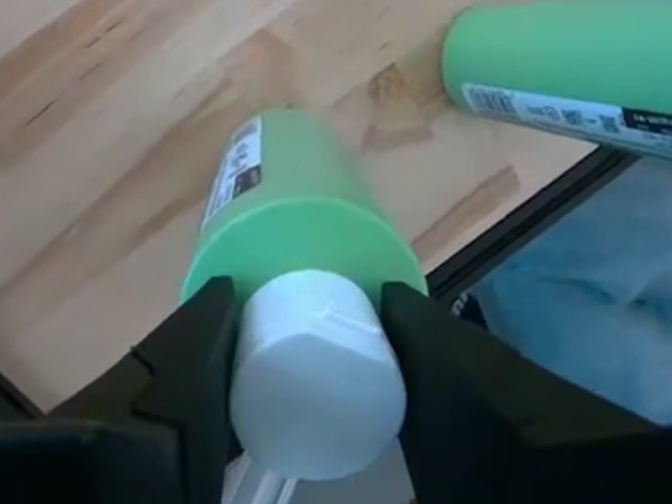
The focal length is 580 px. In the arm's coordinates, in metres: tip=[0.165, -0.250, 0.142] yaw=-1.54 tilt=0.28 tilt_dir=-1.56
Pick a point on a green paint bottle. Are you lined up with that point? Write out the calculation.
Green paint bottle: at (294, 217)
Going straight down, the gripper lands at: (307, 305)
Error right in the picture ≈ -0.003 m
Error up in the picture ≈ 0.016 m
Picture right, in the arm's axes = (cos(yaw), sin(yaw)) = (cos(-1.54), sin(-1.54)) = (0.031, -1.000)
Picture up, in the arm's axes = (-sin(yaw), cos(yaw)) = (1.000, 0.031)
Move = error right × picture right + error up × picture up = -0.003 × (0.031, -1.000) + 0.016 × (1.000, 0.031) = (0.016, 0.003) m
Goal = tip + move = (0.165, -0.250) + (0.016, 0.003) = (0.181, -0.247) m
Length of the move = √(0.016² + 0.003²) = 0.016 m
Lined up (within 0.02 m)? 0.016 < 0.02, so yes
